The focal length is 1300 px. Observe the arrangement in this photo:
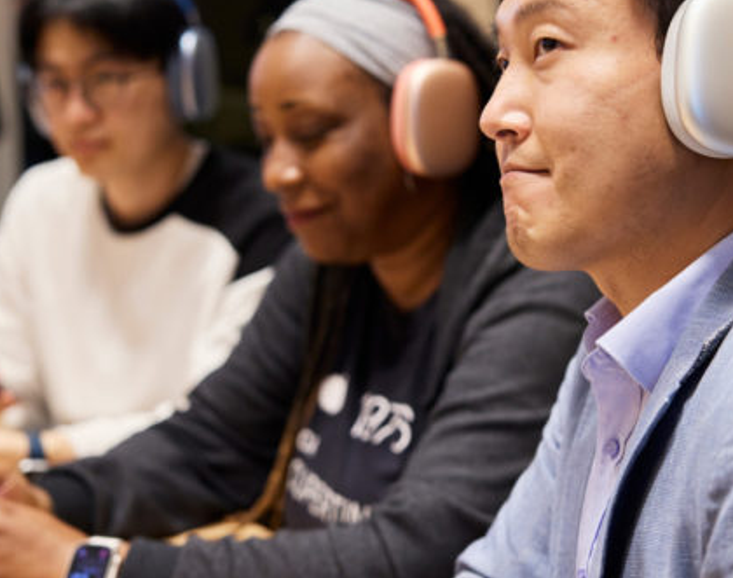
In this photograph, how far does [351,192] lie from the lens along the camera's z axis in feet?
4.97

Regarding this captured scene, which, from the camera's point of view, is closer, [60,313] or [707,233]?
[707,233]

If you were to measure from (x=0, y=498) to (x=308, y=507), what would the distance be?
1.15 feet

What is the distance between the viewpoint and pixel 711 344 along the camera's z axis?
33.0 inches

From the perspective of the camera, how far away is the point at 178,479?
1.65 meters

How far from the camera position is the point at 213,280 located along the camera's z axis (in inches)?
79.9

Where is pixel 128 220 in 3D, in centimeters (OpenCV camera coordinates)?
(-39, -11, 216)

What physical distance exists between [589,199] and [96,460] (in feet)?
3.14

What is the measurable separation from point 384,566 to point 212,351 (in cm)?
77

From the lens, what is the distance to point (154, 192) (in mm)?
2145

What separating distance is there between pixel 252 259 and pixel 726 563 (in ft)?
4.52

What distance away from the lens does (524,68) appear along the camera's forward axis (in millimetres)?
950

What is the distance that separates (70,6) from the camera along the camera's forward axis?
6.84 ft

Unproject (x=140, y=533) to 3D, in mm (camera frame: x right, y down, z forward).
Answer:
(-276, 299, 1624)

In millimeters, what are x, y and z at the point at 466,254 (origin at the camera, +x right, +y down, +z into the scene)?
(112, -39, 1456)

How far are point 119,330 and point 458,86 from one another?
0.89 metres

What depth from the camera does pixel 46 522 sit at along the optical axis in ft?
4.57

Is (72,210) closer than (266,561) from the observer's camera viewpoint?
No

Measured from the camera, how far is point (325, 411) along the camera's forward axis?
159 centimetres

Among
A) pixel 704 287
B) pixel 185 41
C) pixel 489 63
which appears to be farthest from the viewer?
pixel 185 41

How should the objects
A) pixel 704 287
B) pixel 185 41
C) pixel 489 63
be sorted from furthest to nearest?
1. pixel 185 41
2. pixel 489 63
3. pixel 704 287

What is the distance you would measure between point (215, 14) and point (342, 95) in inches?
47.6

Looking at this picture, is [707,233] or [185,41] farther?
[185,41]
